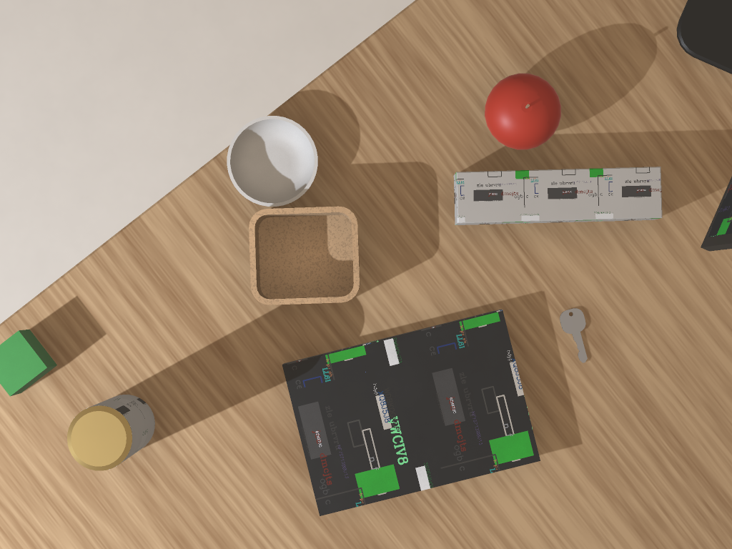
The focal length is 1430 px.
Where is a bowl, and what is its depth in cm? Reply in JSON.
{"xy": [272, 161], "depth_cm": 129.1}
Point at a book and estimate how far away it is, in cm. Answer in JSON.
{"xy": [411, 412], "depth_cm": 126.9}
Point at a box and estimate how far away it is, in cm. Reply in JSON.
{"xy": [557, 196], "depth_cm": 125.6}
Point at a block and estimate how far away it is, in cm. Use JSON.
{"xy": [23, 362], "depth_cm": 125.2}
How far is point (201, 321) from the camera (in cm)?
129.3
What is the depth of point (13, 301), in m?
2.11
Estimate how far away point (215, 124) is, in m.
2.12
